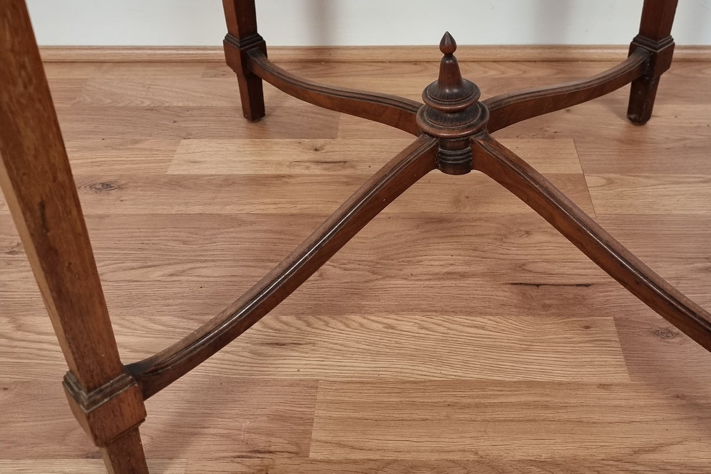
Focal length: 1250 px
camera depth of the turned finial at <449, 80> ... 951 millimetres.
